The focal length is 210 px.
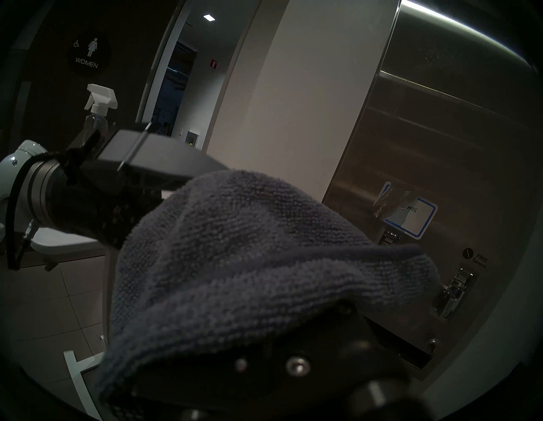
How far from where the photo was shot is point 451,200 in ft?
0.856

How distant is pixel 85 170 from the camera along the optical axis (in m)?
0.101

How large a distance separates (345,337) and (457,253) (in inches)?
12.69

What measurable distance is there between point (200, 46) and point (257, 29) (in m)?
3.362

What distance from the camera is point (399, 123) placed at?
297mm

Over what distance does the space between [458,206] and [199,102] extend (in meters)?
3.801

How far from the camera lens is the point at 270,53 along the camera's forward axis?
1.596ft

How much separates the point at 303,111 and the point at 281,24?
10.50 inches

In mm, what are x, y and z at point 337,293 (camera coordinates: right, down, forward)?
(22, 27, 63)

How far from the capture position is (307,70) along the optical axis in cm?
43.3

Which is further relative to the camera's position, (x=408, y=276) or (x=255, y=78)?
(x=255, y=78)

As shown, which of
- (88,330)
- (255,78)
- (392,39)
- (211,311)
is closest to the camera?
(211,311)

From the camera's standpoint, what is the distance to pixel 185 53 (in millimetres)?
3373

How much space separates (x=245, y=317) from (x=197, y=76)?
426.0cm

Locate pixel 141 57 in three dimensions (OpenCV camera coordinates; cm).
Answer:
(-90.2, -107.9, 125.1)

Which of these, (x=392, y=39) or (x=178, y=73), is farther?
(x=178, y=73)

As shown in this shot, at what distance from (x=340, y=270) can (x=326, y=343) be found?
0.022 m

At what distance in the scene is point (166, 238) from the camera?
0.071 meters

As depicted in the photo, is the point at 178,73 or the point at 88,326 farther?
the point at 178,73

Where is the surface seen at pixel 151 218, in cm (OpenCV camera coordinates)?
(-4.7, 0.4, 8.0)

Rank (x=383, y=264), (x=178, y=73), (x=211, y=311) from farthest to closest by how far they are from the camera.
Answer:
1. (x=178, y=73)
2. (x=383, y=264)
3. (x=211, y=311)

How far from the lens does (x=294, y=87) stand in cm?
45.2

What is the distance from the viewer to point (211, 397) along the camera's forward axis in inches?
1.65
